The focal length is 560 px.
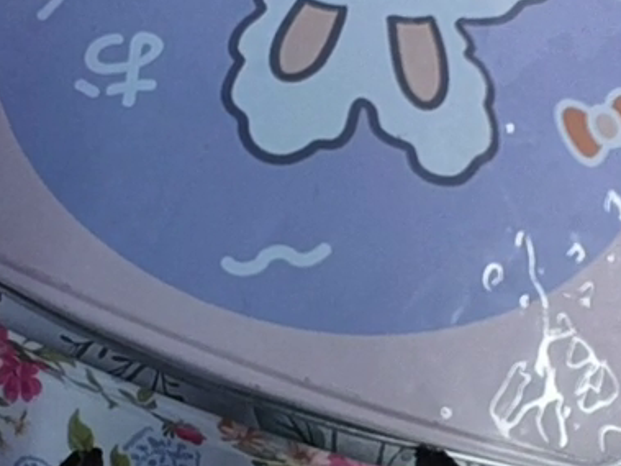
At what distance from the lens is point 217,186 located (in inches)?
3.70

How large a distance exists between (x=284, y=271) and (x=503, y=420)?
48mm

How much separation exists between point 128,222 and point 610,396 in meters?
0.096

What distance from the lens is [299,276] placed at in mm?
93

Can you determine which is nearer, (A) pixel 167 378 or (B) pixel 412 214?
(B) pixel 412 214

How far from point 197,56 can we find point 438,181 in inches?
1.95

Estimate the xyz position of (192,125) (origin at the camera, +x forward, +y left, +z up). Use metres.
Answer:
(0.095, 0.021, 0.019)

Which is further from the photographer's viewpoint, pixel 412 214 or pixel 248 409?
pixel 248 409

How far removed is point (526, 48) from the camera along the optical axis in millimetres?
107

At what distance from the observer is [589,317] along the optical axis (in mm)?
99

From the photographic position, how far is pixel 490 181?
0.100 metres

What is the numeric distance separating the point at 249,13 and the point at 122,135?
3.4 centimetres

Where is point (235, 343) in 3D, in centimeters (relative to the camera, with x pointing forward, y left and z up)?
(9.0, 1.2, -1.8)

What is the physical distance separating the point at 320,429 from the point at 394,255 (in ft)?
0.234

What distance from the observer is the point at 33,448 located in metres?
0.141

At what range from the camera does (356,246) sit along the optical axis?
0.311 ft

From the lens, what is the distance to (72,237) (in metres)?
0.090

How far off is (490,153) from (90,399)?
4.81 inches

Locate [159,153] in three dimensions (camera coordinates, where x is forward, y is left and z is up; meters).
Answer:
(0.094, 0.026, 0.014)

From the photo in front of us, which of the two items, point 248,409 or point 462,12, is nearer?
point 462,12

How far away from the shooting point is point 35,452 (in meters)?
0.141
